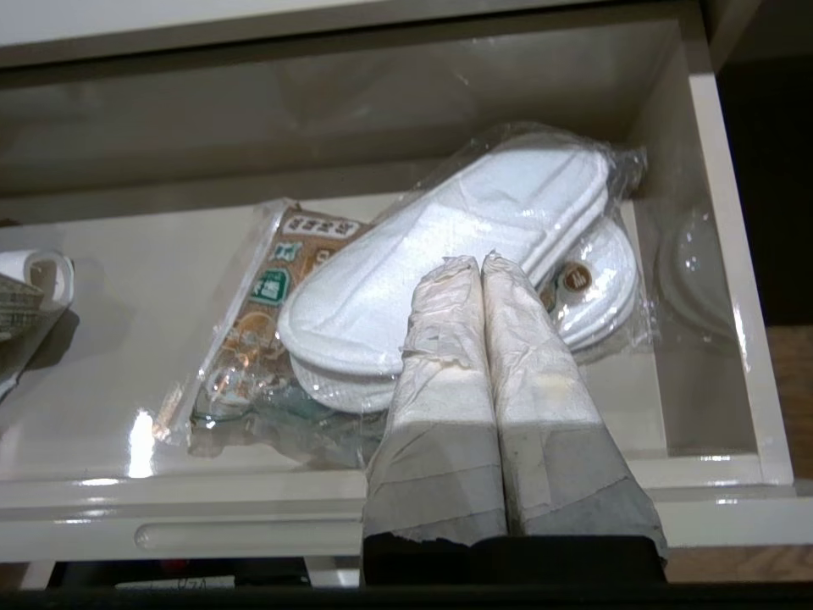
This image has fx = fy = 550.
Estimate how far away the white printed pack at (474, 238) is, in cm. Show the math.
Physical span ≈ 25.5 cm
Edge pixels: (300, 381), (591, 143)
Span in the image = √((591 - 300)² + (381 - 143)²) = 376 px
Depth = focal length × physical span / span in the image = 550 × 25.5 / 376 = 37.3 cm
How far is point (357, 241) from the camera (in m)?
0.36
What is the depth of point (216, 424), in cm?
41.3
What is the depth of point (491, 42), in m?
0.34
